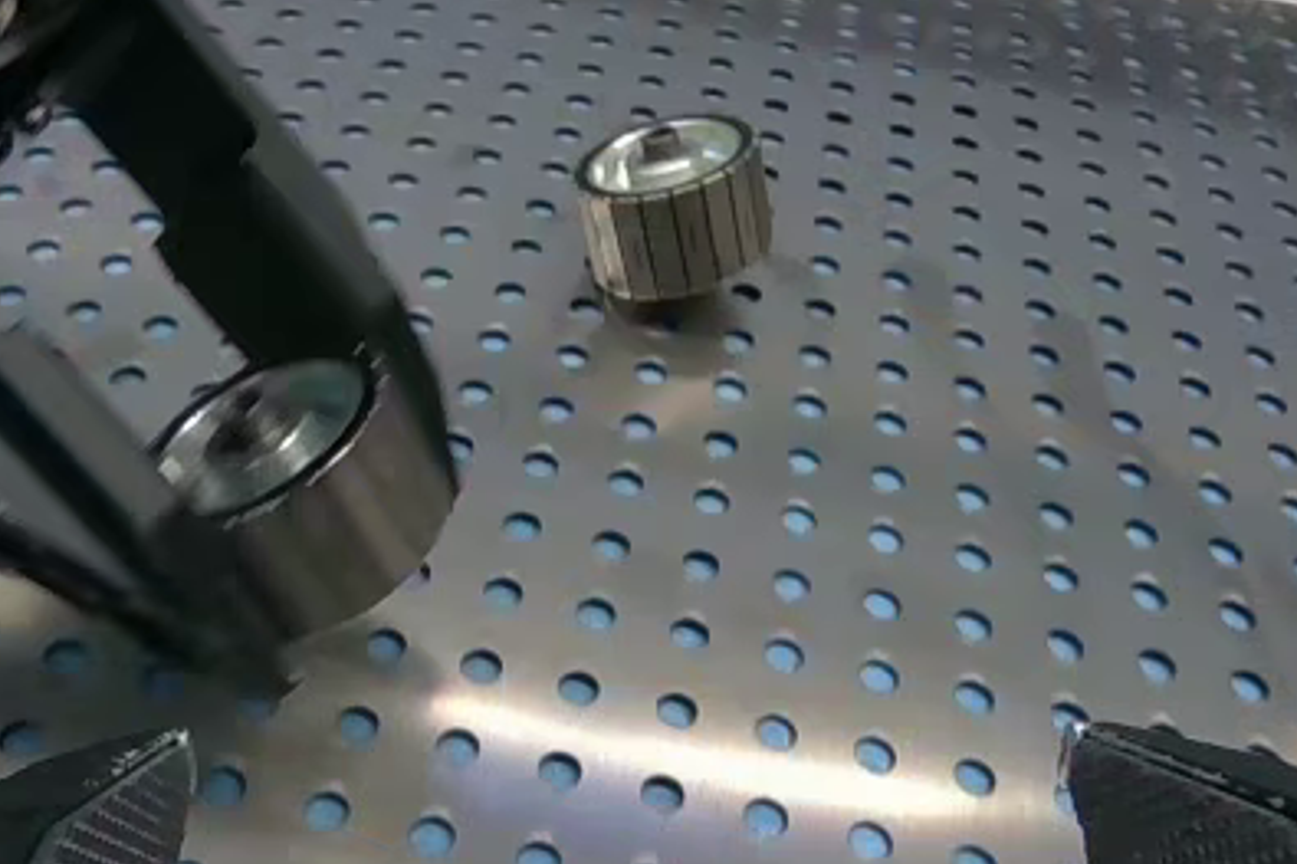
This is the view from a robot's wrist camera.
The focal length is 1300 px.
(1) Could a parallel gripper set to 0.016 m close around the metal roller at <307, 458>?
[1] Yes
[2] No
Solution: 2
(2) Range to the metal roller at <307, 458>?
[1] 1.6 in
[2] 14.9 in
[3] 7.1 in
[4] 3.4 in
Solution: 3
